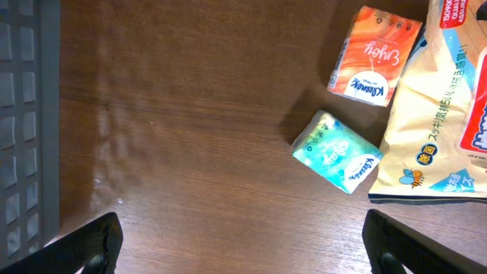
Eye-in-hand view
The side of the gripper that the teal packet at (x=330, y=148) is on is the right.
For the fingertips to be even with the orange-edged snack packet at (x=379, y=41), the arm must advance 6 inches.
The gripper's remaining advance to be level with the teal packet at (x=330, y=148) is 5 inches.
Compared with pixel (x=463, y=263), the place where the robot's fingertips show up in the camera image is higher.
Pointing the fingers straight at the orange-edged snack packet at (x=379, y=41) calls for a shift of 5 inches to the right and 2 inches up.
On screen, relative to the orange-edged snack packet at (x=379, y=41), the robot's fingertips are lower.
